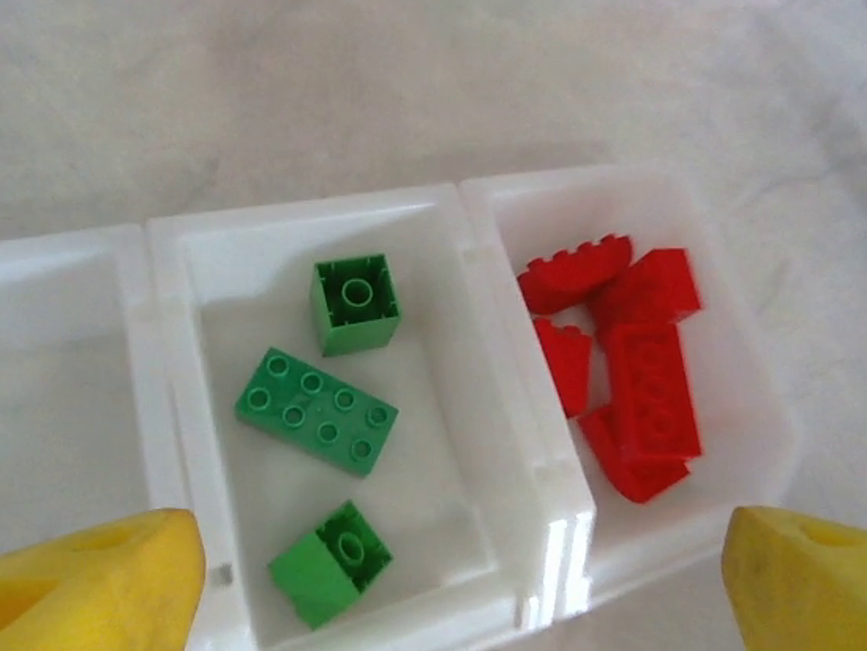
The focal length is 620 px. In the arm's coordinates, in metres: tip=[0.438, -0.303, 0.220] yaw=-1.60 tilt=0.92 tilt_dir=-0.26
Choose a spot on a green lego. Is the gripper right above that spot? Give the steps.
Green lego: at (324, 574)
Spot straight below the gripper: (336, 576)
Offset right in the picture ≈ -0.005 m
Offset up in the picture ≈ 0.001 m
Picture right, in the arm's axes = (cos(yaw), sin(yaw)) = (cos(-1.60), sin(-1.60)) = (-0.029, -1.000)
Picture up, in the arm's axes = (-sin(yaw), cos(yaw)) = (1.000, -0.029)
Move = offset right × picture right + offset up × picture up = -0.005 × (-0.029, -1.000) + 0.001 × (1.000, -0.029) = (0.001, 0.005) m
Goal = tip + move = (0.438, -0.303) + (0.001, 0.005) = (0.439, -0.298) m
Length of the move = √(0.001² + 0.005²) = 0.005 m
Lined up (within 0.02 m)? 0.005 < 0.02, so yes
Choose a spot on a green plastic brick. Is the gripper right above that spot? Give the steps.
Green plastic brick: at (292, 400)
Spot straight below the gripper: (336, 576)
Offset right in the picture ≈ -0.023 m
Offset up in the picture ≈ 0.070 m
Picture right, in the arm's axes = (cos(yaw), sin(yaw)) = (cos(-1.60), sin(-1.60)) = (-0.029, -1.000)
Picture up, in the arm's axes = (-sin(yaw), cos(yaw)) = (1.000, -0.029)
Move = offset right × picture right + offset up × picture up = -0.023 × (-0.029, -1.000) + 0.070 × (1.000, -0.029) = (0.071, 0.021) m
Goal = tip + move = (0.438, -0.303) + (0.071, 0.021) = (0.509, -0.282) m
Length of the move = √(0.071² + 0.021²) = 0.074 m
Lined up (within 0.02 m)? 0.074 ≥ 0.02, so no
